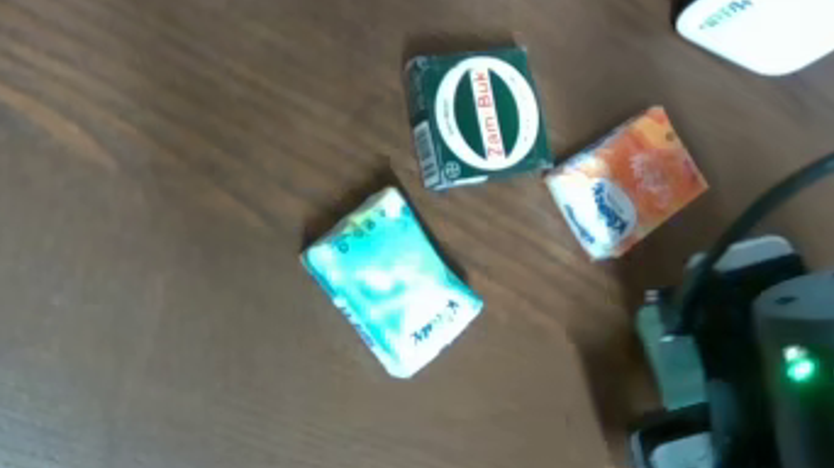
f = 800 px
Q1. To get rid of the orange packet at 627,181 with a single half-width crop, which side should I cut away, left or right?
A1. Right

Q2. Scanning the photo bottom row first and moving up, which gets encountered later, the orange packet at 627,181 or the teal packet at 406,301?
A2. The orange packet

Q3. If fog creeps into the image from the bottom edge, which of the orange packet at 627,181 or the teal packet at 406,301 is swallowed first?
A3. The teal packet

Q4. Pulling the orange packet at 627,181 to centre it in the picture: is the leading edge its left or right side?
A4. Left

